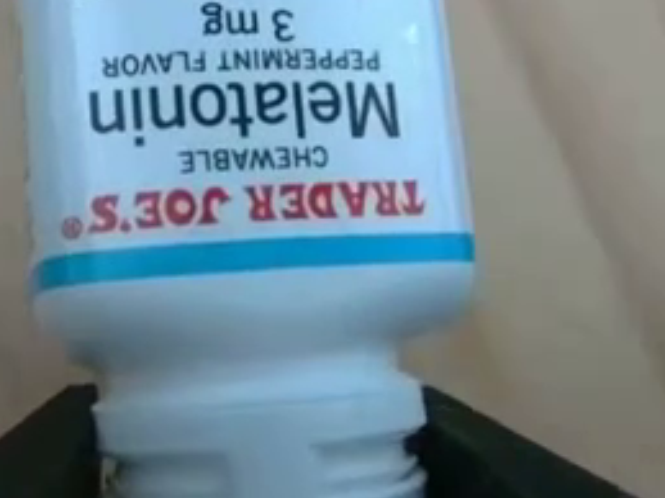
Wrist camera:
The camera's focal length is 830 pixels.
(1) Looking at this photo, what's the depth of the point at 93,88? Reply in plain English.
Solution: Estimated at 80 millimeters.
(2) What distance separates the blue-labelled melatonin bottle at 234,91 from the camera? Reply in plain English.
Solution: Around 81 millimeters.
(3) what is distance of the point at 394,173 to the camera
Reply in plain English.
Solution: The depth is 86 millimeters.
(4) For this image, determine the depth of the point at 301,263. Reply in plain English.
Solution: About 82 millimeters.
